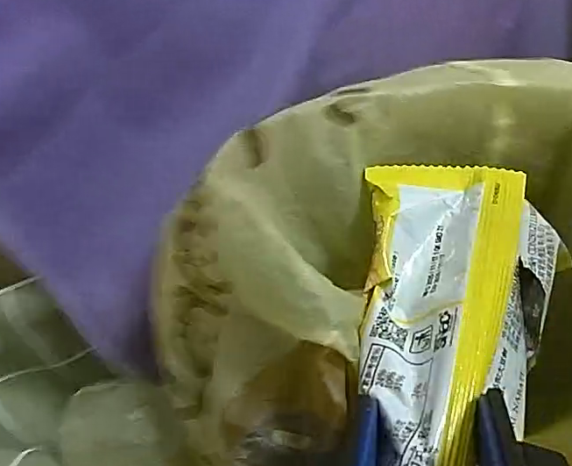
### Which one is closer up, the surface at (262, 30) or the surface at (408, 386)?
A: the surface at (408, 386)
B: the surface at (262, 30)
A: the surface at (408, 386)

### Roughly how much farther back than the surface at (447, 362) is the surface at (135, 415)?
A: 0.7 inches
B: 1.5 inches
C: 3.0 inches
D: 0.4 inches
C: 3.0 inches

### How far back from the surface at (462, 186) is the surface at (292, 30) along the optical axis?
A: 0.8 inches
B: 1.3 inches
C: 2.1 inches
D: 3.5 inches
C: 2.1 inches

